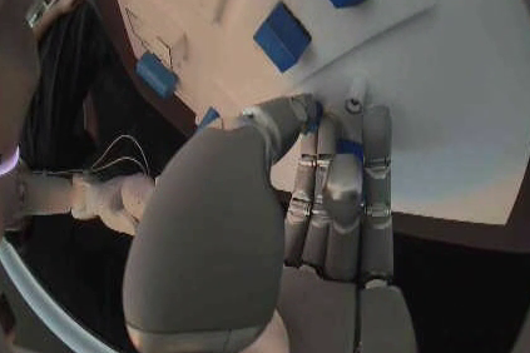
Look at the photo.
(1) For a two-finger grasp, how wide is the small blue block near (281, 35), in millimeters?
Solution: Around 21 millimeters, I'd say.
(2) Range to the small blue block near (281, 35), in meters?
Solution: 0.069 meters.
